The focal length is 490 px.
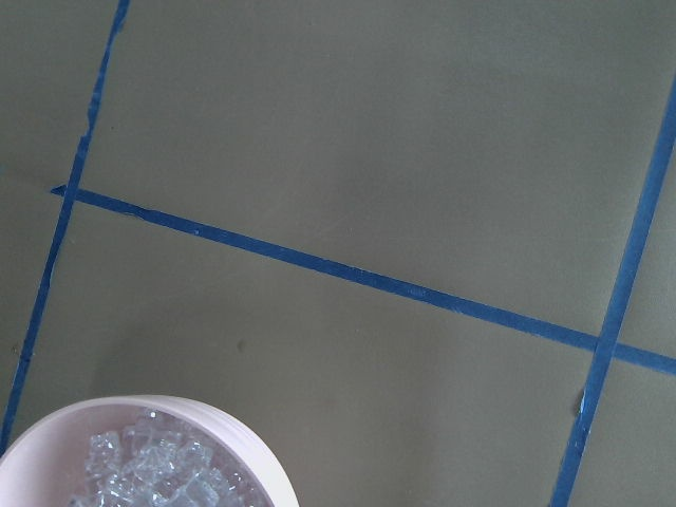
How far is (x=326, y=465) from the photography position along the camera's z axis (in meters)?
0.338

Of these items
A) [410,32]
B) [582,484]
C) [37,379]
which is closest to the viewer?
[582,484]

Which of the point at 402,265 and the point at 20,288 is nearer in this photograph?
the point at 402,265

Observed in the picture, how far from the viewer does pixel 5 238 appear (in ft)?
1.299

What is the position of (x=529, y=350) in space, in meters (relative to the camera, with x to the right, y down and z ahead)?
(0.123, 0.063, 0.316)

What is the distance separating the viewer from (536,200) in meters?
0.318

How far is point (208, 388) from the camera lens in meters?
0.357

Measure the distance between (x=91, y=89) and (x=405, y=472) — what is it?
1.218ft

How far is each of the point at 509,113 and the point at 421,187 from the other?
0.075m

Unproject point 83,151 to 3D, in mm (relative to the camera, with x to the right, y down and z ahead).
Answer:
(-201, -79, 385)

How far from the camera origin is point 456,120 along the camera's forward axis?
0.330 meters

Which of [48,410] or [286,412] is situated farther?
[48,410]

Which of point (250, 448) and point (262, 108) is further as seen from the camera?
point (262, 108)

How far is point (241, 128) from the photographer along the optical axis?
1.180 ft

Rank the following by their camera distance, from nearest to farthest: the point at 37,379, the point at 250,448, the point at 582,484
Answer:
1. the point at 250,448
2. the point at 582,484
3. the point at 37,379

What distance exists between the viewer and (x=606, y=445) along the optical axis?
12.02 inches

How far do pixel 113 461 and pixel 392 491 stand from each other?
7.34 inches

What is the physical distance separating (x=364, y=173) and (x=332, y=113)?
0.050m

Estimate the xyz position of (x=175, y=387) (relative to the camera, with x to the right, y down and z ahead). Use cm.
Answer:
(-12.1, 10.0, 36.3)

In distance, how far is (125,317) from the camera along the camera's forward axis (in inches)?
14.67

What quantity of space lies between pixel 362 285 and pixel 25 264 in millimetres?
274

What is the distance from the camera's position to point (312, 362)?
34.3cm

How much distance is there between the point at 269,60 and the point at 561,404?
12.15 inches
